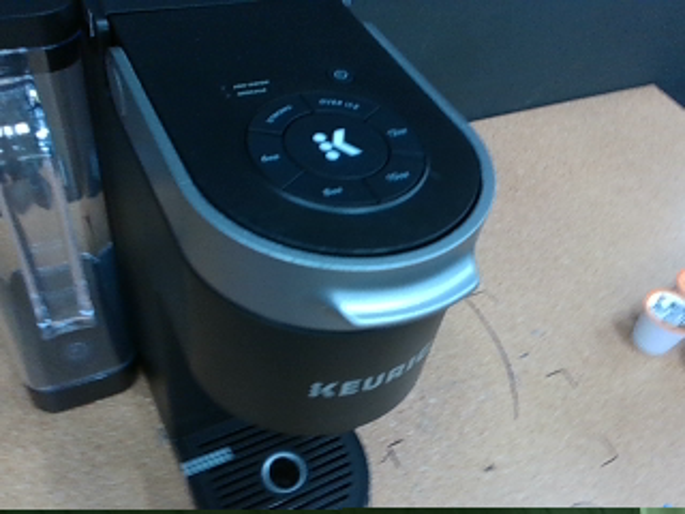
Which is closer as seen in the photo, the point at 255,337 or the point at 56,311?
the point at 255,337

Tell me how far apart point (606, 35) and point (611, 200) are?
0.210m

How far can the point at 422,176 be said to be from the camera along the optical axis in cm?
23.5

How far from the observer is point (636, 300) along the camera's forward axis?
0.637 metres

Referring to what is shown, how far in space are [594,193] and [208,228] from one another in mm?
621

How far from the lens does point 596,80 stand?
850 mm

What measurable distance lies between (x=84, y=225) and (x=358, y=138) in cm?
19.4

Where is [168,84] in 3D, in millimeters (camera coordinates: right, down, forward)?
(-70, -65, 250)

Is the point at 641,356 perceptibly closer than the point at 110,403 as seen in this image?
No

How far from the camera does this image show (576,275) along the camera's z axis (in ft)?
2.130

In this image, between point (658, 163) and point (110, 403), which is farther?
point (658, 163)

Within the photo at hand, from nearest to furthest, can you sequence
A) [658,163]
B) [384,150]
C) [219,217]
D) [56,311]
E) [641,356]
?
[219,217] → [384,150] → [56,311] → [641,356] → [658,163]

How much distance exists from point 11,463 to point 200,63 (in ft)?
1.085

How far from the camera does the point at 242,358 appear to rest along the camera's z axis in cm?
24.8

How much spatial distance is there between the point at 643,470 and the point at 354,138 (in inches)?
16.19

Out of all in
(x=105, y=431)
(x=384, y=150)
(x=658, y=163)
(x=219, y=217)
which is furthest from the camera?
(x=658, y=163)

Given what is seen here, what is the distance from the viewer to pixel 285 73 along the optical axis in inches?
10.45

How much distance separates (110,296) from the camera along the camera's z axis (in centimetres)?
42.0

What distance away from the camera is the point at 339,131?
244 mm

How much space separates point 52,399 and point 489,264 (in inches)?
15.64

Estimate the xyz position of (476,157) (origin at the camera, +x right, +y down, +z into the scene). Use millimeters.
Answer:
(47, -37, 248)

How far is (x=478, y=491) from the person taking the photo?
48.1 cm

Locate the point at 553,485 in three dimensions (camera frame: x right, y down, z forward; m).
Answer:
(0.150, 0.171, 0.494)
